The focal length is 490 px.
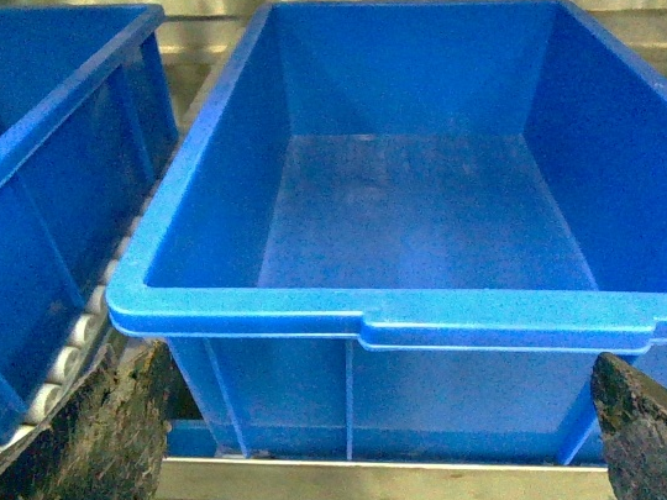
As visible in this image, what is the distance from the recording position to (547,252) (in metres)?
0.488

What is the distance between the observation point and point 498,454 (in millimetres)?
313

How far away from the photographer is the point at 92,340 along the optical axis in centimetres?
38.7

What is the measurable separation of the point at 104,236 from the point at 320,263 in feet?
0.699

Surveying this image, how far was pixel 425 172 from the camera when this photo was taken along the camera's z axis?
60.7 cm

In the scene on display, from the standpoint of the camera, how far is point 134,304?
205 mm

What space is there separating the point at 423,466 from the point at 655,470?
0.243 m

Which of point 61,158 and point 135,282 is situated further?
point 61,158

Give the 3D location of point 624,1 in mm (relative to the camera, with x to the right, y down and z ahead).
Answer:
(518, -442, 863)

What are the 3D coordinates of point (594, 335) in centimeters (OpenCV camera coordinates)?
(10.2, 3.3, 18.9)

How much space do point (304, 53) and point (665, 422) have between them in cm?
60.3

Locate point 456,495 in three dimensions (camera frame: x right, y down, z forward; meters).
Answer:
(0.080, 0.159, 0.315)

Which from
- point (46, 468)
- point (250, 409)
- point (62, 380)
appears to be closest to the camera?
point (46, 468)

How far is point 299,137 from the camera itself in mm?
674

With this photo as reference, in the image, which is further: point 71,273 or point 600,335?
point 71,273

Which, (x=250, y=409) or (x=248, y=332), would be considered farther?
(x=250, y=409)

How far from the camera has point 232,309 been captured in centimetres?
20.2

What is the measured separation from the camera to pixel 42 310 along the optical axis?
1.276 ft

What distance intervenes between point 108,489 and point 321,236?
446 mm

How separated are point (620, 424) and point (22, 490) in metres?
0.095

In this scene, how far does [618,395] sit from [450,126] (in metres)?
0.608

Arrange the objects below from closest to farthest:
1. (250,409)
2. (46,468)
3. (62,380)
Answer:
(46,468)
(250,409)
(62,380)

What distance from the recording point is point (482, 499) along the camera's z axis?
0.314 m
